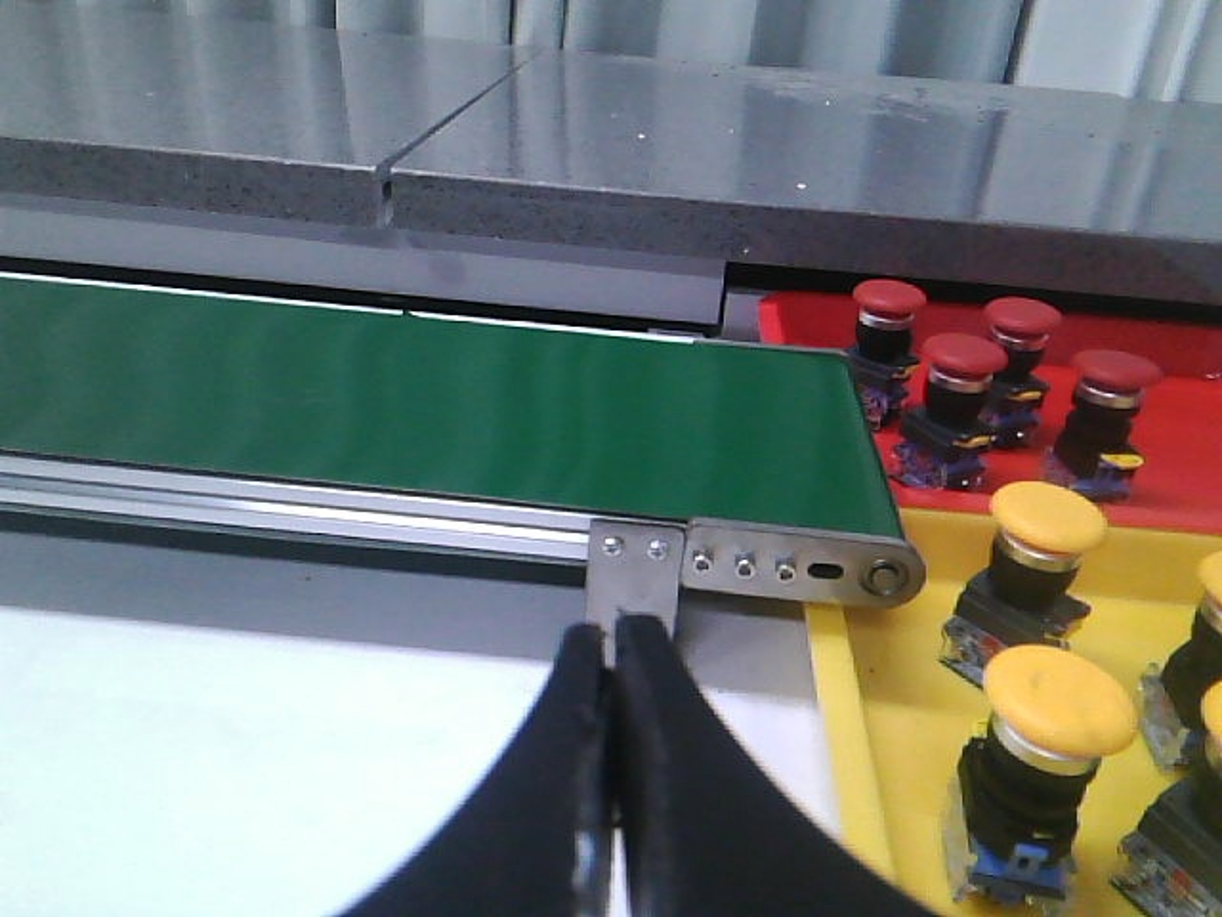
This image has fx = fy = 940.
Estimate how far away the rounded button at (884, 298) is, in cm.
47.7
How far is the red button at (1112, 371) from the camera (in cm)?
41.3
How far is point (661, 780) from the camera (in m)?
0.078
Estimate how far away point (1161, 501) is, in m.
0.483
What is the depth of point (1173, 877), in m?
0.273
